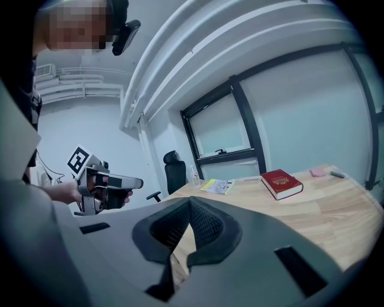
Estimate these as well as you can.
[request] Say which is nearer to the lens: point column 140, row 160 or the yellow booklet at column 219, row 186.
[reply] yellow booklet at column 219, row 186
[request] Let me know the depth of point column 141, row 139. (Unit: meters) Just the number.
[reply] 1.649
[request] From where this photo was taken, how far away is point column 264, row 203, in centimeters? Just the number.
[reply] 35.8
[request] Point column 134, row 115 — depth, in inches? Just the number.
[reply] 55.6
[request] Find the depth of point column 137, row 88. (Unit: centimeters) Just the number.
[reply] 85.7
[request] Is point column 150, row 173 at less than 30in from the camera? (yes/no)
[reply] no
